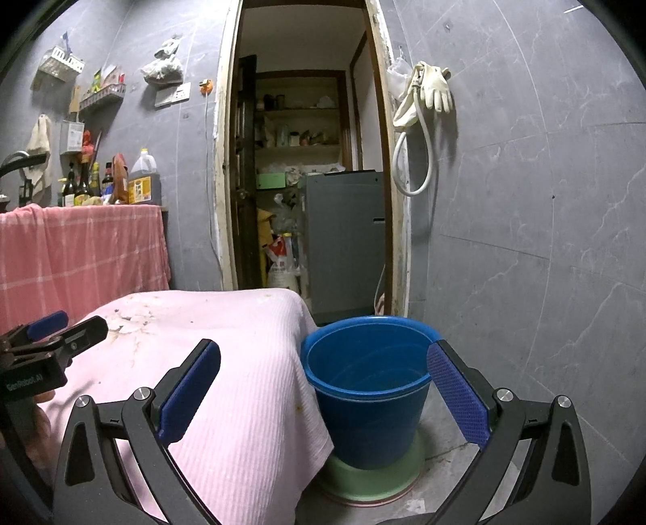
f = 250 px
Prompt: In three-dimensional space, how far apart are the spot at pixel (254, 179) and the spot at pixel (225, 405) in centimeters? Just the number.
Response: 175.9

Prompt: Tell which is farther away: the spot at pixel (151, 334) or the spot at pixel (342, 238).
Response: spot at pixel (342, 238)

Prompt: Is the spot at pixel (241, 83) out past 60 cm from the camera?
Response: yes

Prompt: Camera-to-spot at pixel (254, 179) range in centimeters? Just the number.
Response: 171.3

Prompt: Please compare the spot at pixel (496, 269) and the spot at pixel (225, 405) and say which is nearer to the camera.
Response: spot at pixel (225, 405)

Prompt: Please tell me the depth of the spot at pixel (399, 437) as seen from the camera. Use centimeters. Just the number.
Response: 36.8

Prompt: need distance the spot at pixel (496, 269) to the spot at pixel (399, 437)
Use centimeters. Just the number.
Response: 52.3

